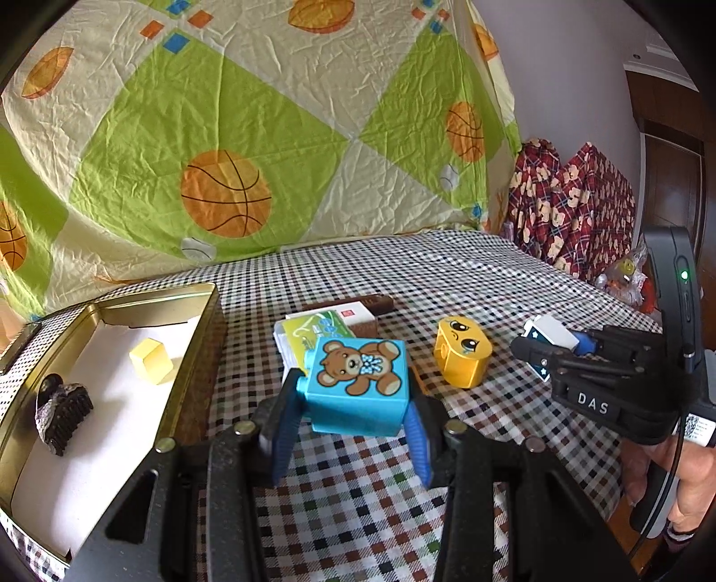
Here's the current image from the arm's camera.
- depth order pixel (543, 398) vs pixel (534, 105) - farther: pixel (534, 105)
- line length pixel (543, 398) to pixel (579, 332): 0.06 m
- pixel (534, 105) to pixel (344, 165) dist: 0.76 m
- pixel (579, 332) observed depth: 0.16 m
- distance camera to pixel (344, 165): 0.46 m
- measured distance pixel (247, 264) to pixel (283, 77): 0.35 m
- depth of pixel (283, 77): 0.33 m
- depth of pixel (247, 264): 0.46 m
